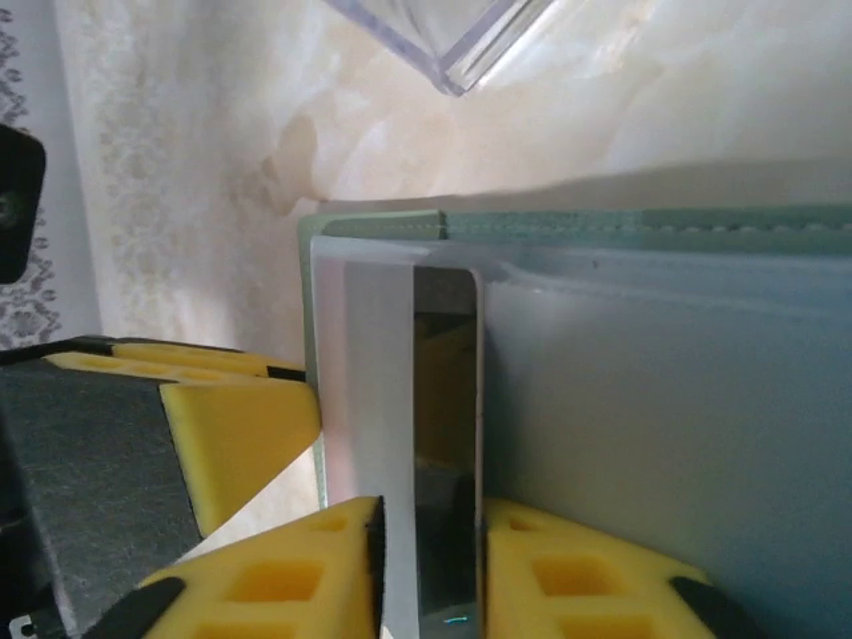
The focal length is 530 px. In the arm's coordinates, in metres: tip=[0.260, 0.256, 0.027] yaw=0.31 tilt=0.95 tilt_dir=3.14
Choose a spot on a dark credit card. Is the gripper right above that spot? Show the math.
Dark credit card: at (446, 439)
Where the gripper would land: (429, 523)
Offset right in the image ~ 0.006 m
Offset up in the image ~ 0.018 m
Image right, in the arm's axes = (cos(yaw), sin(yaw)) = (cos(0.31), sin(0.31)) = (0.952, 0.305)
Image up, in the arm's axes = (-sin(yaw), cos(yaw)) = (-0.305, 0.952)
Move = offset right * image right + offset up * image up = 0.006 * (0.952, 0.305) + 0.018 * (-0.305, 0.952) = (0.000, 0.019) m
Target = tip + move = (0.260, 0.256) + (0.000, 0.019) = (0.260, 0.275) m
Distance to move = sqrt(0.000**2 + 0.019**2) = 0.019 m
Lined up (within 0.02 m)? 0.019 < 0.02, so yes
